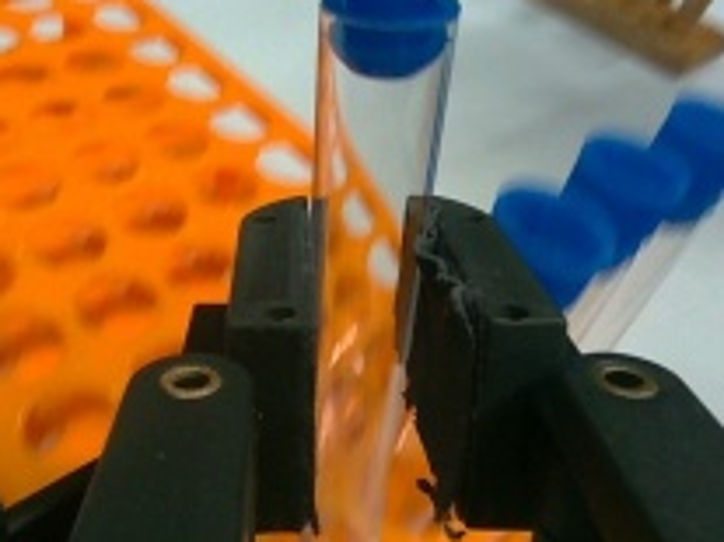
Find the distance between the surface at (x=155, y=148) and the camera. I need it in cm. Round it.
21 centimeters.
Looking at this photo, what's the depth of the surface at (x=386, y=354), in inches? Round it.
4 inches.
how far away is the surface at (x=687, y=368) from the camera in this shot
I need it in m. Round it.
0.27 meters.
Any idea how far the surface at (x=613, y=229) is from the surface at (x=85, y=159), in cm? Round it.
14 centimeters.
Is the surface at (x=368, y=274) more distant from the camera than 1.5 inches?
Yes.
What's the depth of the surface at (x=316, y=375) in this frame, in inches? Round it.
3 inches.
